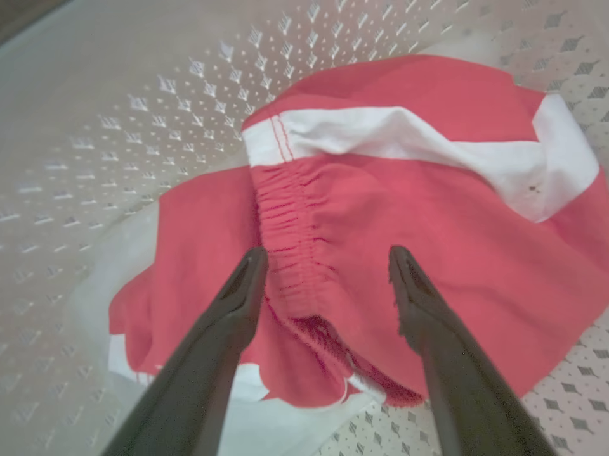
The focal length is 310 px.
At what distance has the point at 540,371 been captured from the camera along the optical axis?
13.8 cm

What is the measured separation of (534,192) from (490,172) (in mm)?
31

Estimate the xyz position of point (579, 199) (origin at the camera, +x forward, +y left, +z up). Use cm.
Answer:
(12.9, -12.8, 1.3)

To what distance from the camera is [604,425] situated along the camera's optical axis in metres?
0.12

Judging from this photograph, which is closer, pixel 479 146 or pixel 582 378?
pixel 479 146

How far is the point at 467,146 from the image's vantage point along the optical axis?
0.12 meters

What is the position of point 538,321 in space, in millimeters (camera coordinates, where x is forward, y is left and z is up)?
(133, -108, -44)

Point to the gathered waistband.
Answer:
[288, 221]

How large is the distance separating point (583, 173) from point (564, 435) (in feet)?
0.40

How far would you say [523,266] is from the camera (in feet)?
0.43

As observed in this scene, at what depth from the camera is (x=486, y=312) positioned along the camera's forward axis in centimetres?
13.3

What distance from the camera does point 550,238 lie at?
0.13 metres

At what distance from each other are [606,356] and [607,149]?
10.5 cm

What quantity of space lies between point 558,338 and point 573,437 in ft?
0.15

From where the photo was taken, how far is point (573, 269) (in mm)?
130

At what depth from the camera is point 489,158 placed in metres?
0.12
